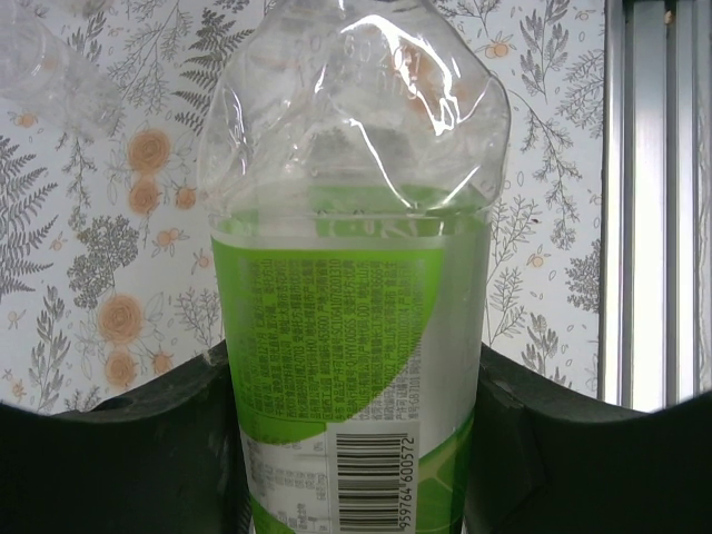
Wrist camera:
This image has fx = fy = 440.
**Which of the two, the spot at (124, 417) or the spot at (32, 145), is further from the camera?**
the spot at (32, 145)

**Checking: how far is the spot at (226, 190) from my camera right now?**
72 mm

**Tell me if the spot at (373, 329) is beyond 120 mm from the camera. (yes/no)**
no

